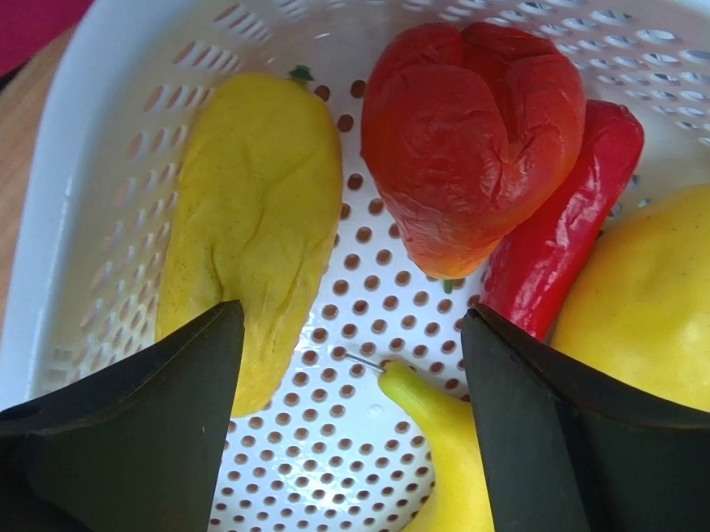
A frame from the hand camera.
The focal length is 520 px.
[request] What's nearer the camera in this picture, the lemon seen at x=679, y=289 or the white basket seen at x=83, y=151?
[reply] The white basket
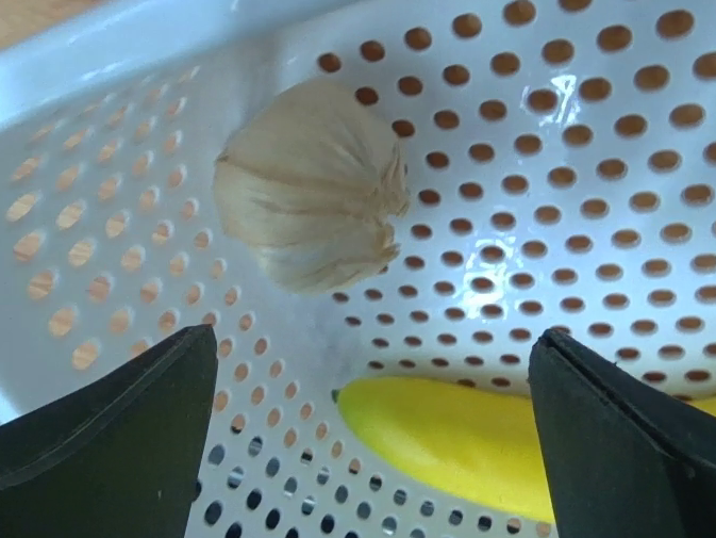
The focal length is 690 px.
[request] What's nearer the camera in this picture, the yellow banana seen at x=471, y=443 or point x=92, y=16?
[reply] Point x=92, y=16
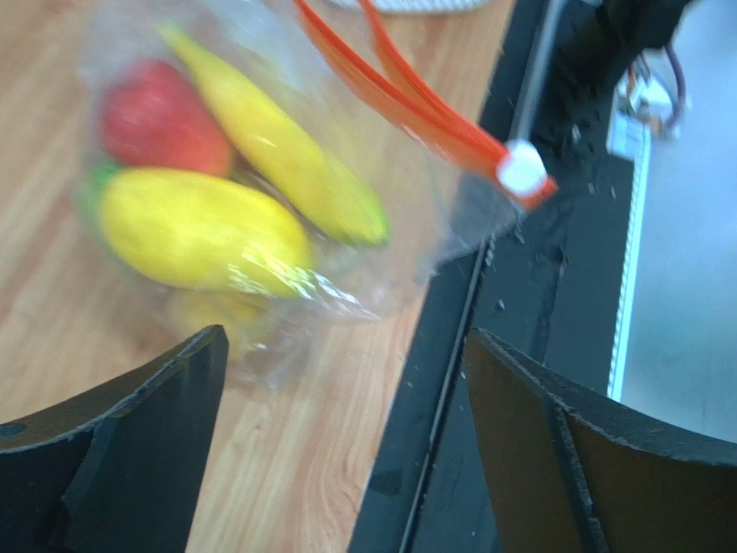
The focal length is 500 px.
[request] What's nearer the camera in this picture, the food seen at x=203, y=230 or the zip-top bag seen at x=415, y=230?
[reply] The food
